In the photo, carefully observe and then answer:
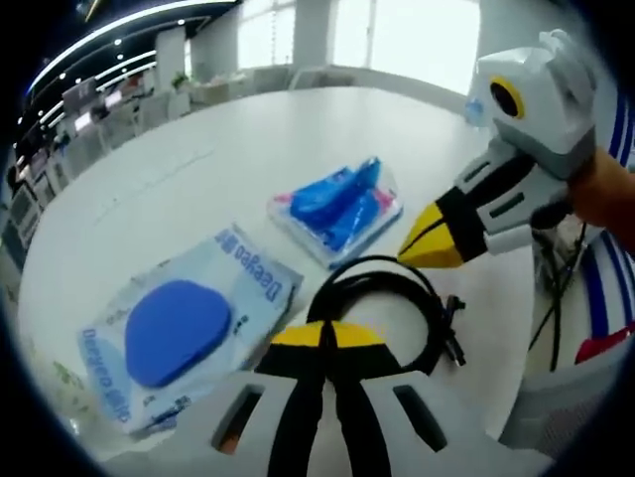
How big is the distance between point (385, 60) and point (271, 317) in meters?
2.490

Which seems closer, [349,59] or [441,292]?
[441,292]

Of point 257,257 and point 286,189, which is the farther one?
point 286,189

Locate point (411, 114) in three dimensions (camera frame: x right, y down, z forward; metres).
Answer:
(0.353, -0.490, 0.721)

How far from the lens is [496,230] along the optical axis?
0.089m

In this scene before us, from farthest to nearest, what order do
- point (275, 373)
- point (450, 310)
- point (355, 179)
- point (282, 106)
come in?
point (282, 106)
point (355, 179)
point (450, 310)
point (275, 373)

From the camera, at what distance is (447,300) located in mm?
152

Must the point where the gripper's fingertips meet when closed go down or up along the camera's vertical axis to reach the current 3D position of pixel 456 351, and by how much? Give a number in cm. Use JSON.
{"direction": "down", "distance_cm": 3.4}

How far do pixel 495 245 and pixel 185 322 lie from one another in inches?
8.37

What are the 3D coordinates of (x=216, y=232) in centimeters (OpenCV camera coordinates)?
(-11.6, -0.2, 20.4)

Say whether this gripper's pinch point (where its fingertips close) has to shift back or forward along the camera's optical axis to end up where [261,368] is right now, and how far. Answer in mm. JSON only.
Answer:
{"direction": "back", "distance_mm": 64}

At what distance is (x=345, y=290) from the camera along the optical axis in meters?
0.157

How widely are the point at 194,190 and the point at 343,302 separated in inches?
9.98

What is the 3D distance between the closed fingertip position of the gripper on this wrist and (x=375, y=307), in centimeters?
5.5

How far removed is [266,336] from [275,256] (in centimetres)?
7.5

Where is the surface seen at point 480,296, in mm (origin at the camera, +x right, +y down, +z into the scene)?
(155, 63, 162)

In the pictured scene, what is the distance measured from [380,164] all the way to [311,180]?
97 millimetres

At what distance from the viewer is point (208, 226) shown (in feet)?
0.687

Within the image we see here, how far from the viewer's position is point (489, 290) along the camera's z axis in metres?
0.166

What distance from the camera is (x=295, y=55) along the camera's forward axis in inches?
83.82

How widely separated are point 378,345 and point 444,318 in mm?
92

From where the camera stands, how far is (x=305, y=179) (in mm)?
282

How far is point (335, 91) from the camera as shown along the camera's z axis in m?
1.017

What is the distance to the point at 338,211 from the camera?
0.213 meters

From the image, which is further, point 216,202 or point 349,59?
point 349,59

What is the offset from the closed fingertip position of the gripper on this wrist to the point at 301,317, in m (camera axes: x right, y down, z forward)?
(-0.016, 0.012, 0.024)

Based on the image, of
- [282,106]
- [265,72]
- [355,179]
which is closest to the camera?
[355,179]
